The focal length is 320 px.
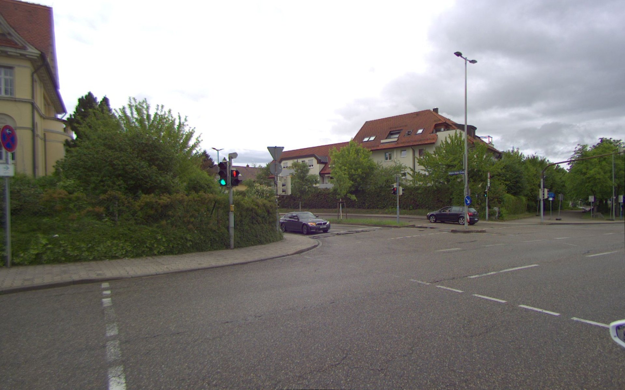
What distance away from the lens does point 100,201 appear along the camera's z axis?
9.67 meters

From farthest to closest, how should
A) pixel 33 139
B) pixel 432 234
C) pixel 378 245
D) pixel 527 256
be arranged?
pixel 33 139 > pixel 432 234 > pixel 378 245 > pixel 527 256

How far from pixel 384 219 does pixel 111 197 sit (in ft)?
61.9

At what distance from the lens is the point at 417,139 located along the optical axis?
139ft

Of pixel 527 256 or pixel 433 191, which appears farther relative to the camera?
pixel 433 191

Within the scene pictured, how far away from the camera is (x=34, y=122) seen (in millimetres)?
19516

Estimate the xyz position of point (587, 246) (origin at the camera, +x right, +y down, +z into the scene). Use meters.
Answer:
(9.78, 1.70, 11.51)

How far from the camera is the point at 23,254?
24.2 ft

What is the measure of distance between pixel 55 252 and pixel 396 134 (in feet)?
149

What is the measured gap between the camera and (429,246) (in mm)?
11811

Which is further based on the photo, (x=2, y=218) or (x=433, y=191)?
(x=433, y=191)

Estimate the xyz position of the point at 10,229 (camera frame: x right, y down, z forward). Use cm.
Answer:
(-733, 75, 771)

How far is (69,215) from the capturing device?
26.2 feet

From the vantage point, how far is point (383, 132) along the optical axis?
48481mm

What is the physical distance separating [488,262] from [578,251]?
4312 millimetres

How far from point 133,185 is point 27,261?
3580 mm

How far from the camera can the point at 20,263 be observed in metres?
7.30

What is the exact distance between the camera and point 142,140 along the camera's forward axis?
10219 mm

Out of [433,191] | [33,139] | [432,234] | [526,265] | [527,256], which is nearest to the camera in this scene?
[526,265]

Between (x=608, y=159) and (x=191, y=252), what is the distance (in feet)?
177

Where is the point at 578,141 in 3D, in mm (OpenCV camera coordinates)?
(37281, -7624, 45348)

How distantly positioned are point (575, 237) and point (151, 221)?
17.4 metres

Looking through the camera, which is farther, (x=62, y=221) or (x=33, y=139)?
(x=33, y=139)
